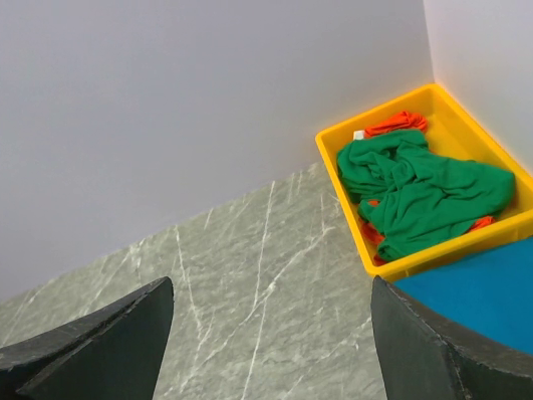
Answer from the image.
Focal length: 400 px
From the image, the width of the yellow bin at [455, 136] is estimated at 24.5 cm.
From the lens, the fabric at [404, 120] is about 74.8 cm away.
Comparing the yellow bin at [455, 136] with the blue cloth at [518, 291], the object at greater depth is the yellow bin.
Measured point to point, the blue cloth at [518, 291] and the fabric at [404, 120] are 40.3 cm apart.
